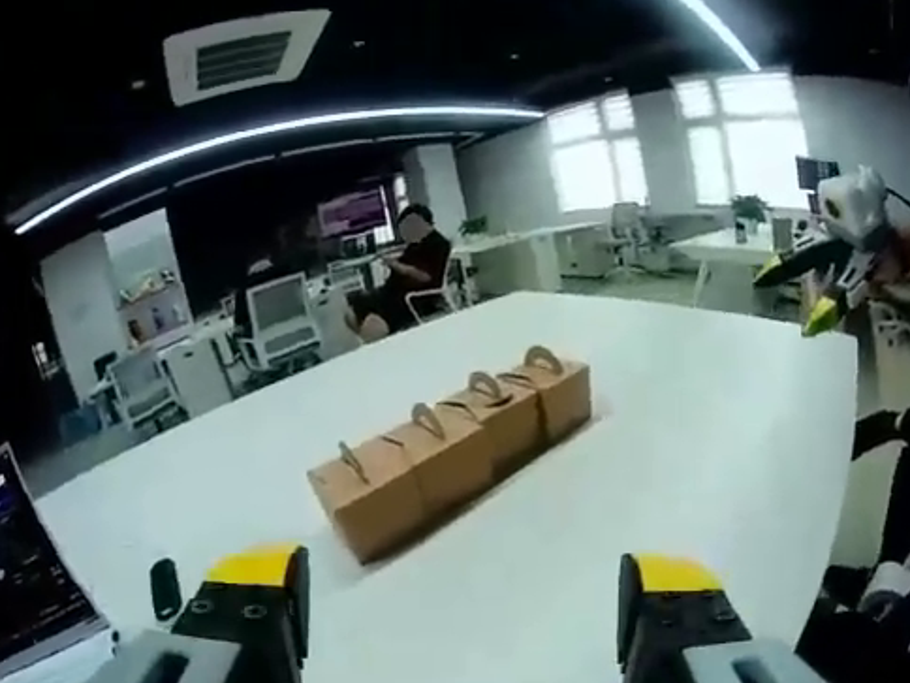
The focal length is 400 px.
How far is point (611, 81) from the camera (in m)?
3.660
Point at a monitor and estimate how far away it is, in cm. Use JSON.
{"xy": [352, 215], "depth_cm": 305.0}
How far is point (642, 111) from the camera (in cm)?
362.9
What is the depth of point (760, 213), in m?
2.186
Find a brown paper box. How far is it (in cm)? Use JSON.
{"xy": [506, 409], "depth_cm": 47.6}
